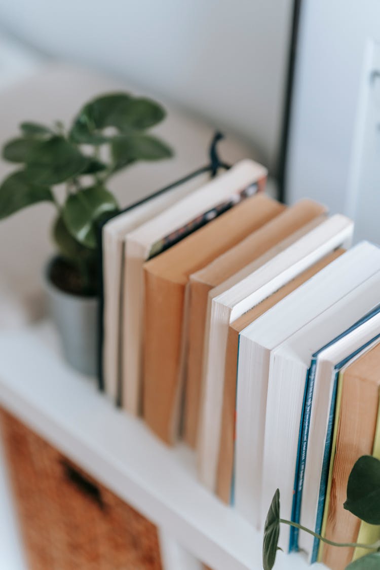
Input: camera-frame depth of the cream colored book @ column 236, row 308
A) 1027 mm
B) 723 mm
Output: B)
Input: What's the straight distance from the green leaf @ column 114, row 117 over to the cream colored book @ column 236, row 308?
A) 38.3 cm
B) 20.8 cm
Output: B)
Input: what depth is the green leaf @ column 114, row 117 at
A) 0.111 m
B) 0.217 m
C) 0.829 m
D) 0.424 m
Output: C)
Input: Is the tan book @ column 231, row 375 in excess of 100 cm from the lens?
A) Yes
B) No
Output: B)
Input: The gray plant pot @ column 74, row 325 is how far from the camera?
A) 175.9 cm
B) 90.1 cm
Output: B)
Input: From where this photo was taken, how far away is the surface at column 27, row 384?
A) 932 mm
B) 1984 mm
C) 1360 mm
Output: A)
